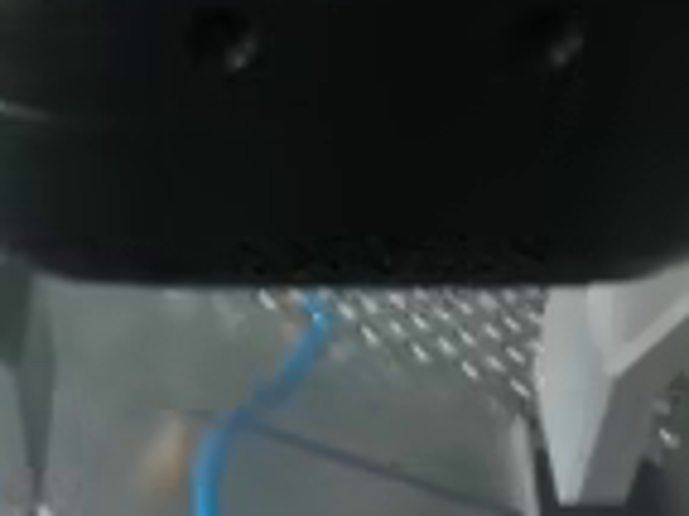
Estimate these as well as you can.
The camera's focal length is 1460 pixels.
[INFO] distance the surface at (320, 388) to the surface at (195, 479): 8 cm
[INFO] the surface at (185, 503) distance from lens: 43 cm
[INFO] range to the surface at (195, 479): 44 cm
[INFO] the surface at (344, 344) observed depth: 53 cm
